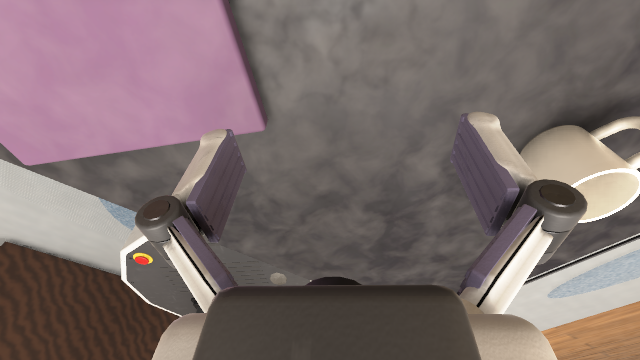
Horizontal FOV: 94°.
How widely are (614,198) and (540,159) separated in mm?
75

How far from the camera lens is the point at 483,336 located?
50 mm

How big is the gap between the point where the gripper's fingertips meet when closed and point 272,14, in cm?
16.4

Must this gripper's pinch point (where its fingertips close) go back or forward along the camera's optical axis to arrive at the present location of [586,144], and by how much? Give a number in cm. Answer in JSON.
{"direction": "forward", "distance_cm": 14.4}

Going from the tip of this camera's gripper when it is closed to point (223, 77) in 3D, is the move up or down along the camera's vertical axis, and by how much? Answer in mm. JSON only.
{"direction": "up", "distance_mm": 70}

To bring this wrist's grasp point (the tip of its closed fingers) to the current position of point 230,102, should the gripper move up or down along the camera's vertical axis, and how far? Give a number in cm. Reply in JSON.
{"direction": "up", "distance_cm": 5.3}

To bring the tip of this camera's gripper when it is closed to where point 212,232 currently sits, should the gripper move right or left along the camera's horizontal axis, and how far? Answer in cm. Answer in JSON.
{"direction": "left", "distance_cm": 5.1}

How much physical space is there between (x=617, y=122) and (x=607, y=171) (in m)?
0.068

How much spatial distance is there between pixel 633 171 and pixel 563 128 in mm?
70

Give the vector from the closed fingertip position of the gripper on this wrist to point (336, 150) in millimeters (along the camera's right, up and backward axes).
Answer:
(8, 16, -197)

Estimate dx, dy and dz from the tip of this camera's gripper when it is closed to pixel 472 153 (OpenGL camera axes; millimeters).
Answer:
(47, -7, 22)

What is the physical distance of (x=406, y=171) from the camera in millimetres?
352

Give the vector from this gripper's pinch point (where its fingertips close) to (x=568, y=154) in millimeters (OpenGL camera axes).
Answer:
(222, 7, -145)

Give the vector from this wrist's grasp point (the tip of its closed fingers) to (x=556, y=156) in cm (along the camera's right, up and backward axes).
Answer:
(21.7, 0.6, -15.2)

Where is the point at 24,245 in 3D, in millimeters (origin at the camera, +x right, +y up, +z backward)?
(-1156, -256, -1166)

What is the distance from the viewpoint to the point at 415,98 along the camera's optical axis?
28.9 cm

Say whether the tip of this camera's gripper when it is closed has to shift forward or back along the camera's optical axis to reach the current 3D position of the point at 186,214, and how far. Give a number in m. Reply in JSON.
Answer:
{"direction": "back", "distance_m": 0.032}

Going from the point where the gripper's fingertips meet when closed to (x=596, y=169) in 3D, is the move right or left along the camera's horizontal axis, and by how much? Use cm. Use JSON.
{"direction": "right", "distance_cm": 22.8}

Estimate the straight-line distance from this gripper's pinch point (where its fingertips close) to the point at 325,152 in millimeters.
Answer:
199

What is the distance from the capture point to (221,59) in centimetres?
24.2
